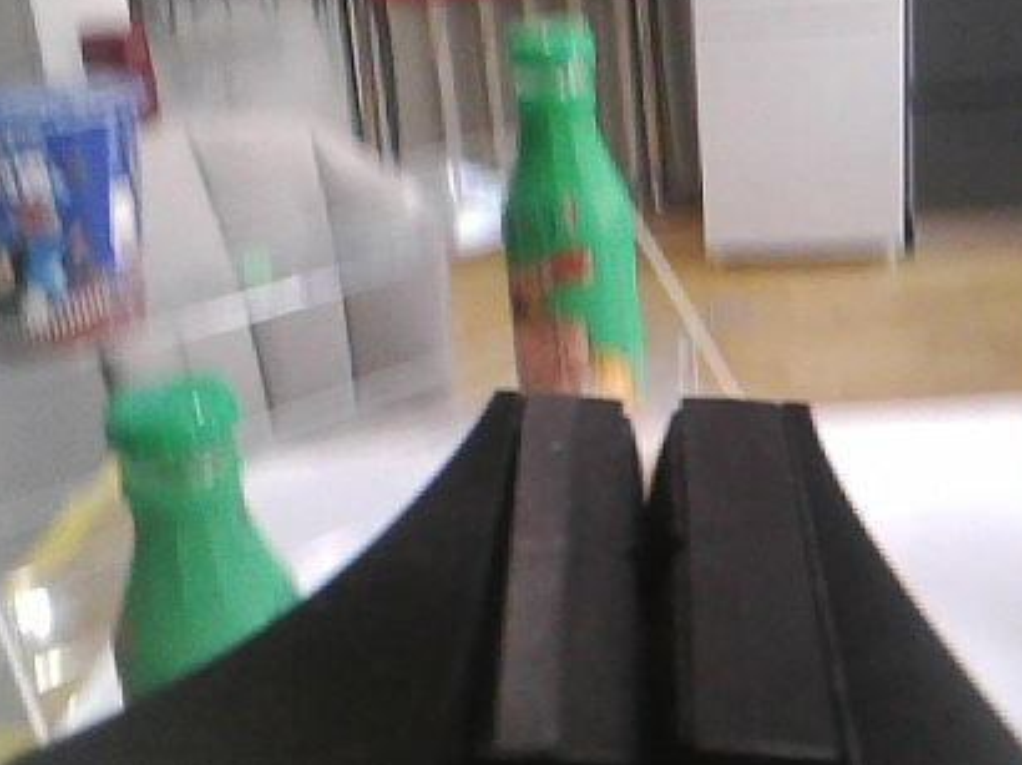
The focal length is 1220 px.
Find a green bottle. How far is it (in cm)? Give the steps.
Position in the image: (569, 210)
Endpoints: (505, 216), (631, 207)
Size in pixels = √((631 − 505)² + (216 − 207)²) = 126 px
True size ≈ 6.2 cm
Depth = focal length × true size / size in pixels = 1220 × 6.2 / 126 = 60.0 cm
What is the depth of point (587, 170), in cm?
58.3
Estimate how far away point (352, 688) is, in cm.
7.0
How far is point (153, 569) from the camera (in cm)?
41.5
